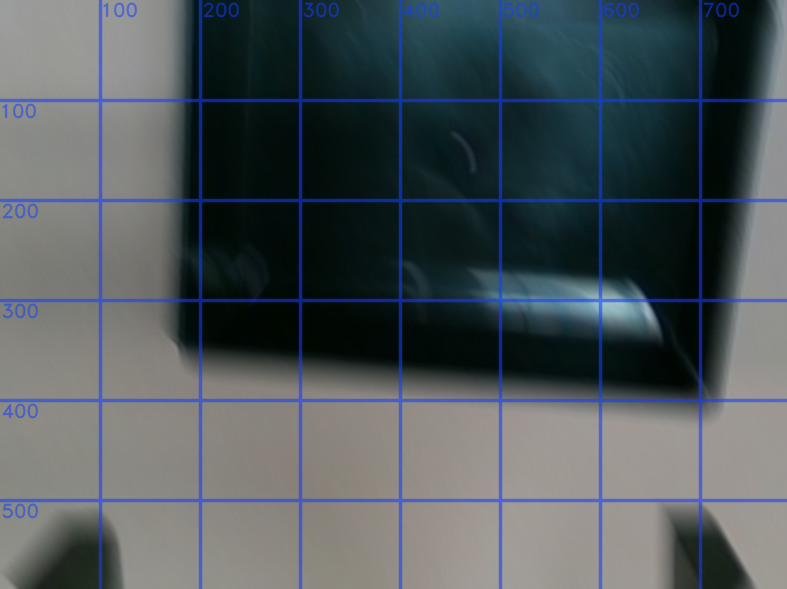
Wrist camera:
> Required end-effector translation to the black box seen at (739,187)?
178 mm right, 20 mm up, 377 mm forward
